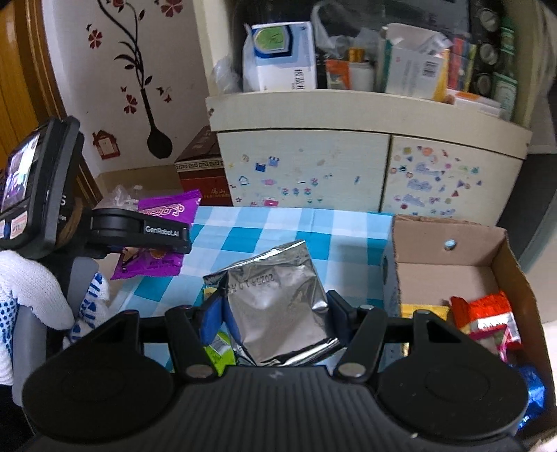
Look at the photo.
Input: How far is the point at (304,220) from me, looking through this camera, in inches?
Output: 16.5
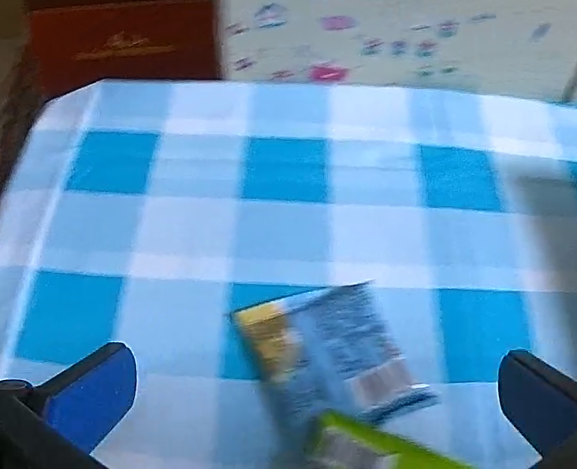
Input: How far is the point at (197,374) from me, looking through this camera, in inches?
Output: 10.8
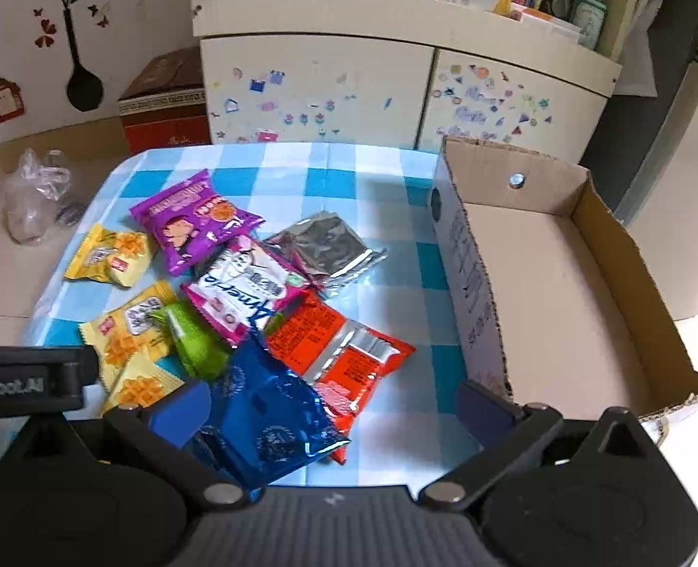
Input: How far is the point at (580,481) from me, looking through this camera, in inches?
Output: 2.0
